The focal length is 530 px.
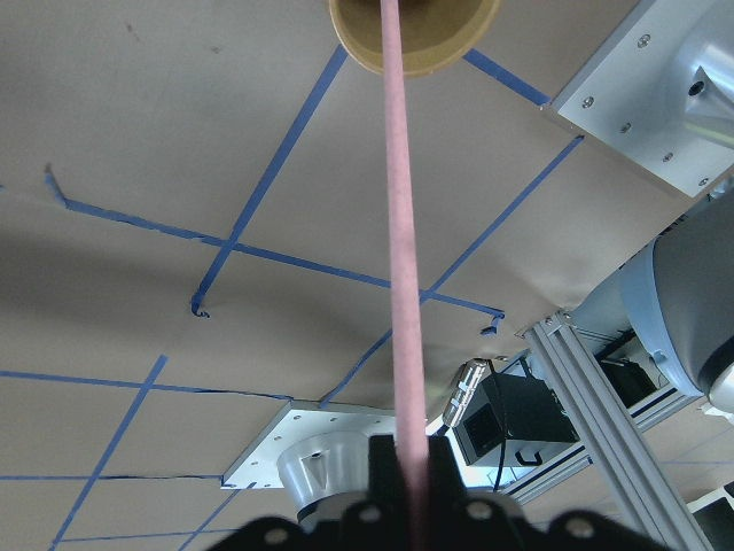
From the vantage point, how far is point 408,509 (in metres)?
0.128

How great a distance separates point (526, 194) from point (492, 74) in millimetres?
156

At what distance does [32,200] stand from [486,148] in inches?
14.69

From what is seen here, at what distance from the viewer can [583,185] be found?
555mm

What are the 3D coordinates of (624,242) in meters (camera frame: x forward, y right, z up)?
(0.658, 0.312, 0.036)

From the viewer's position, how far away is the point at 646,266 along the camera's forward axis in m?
0.424

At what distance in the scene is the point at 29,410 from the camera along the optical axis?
58.5cm

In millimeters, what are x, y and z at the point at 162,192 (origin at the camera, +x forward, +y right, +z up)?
(422, -168, 63)

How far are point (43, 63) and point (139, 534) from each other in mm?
877

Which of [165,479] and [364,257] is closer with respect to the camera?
[364,257]

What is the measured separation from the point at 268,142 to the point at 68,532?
2.611 ft

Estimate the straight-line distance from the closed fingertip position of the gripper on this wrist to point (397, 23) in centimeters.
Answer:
17.3

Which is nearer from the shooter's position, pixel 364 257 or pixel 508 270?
pixel 364 257

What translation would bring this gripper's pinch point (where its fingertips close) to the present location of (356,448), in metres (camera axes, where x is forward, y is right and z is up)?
(0.638, -0.037, -0.205)

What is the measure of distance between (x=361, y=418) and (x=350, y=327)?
223 millimetres

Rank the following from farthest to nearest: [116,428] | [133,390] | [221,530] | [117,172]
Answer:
[221,530], [116,428], [133,390], [117,172]

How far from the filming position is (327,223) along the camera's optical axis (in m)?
0.496

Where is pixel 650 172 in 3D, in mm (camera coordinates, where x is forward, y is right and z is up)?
(565, 296, 106)

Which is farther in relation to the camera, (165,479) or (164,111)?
(165,479)

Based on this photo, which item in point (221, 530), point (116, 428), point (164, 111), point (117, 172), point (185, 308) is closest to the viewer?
point (164, 111)

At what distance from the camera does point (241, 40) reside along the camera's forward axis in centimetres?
35.1

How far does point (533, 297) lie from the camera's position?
0.697m

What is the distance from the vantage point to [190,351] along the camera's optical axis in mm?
585

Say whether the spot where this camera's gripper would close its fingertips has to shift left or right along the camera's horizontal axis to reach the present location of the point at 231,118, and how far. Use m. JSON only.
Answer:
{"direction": "left", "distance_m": 0.116}

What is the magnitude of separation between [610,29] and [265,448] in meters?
0.680

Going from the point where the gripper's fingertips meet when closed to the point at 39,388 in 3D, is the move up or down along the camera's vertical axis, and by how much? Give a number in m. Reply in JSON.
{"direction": "down", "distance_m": 0.064}

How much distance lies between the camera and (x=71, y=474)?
2.348ft
